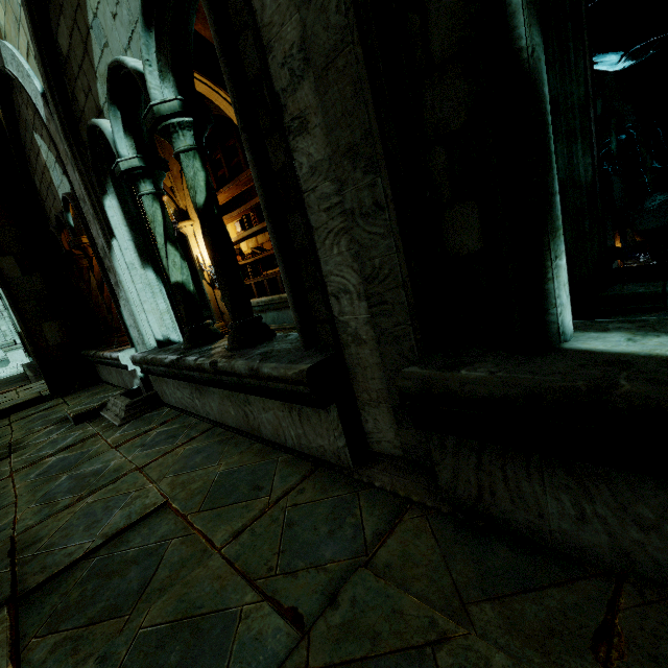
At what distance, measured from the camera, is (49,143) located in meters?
4.88

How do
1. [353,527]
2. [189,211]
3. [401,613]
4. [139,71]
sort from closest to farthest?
[401,613] < [353,527] < [139,71] < [189,211]

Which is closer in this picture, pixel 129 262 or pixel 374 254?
pixel 374 254

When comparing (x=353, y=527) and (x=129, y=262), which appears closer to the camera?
(x=353, y=527)

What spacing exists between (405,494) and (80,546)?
2012mm

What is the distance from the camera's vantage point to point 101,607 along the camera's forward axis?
1613 millimetres

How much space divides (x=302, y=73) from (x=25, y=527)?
3.41m

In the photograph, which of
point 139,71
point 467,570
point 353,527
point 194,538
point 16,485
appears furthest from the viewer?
point 16,485

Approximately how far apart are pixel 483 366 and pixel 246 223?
7704 mm

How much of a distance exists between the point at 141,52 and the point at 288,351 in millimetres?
2238

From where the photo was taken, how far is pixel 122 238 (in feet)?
12.7

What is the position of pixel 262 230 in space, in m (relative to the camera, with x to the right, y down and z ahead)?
(-1.67, -2.42, 7.79)

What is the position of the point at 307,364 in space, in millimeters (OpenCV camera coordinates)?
(-144, 167, 1808)

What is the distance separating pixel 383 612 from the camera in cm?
118

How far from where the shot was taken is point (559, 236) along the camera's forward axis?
1.16 meters

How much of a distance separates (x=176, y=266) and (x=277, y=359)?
1935 millimetres

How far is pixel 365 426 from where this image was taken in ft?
6.38

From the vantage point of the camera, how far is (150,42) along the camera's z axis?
7.32 ft

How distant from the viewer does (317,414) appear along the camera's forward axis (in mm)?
2055

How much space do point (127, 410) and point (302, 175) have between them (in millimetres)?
3912

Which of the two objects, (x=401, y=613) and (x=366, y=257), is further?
(x=366, y=257)

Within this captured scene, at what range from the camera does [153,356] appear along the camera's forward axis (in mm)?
3625

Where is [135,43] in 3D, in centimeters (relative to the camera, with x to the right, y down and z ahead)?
(-149, -217, 250)
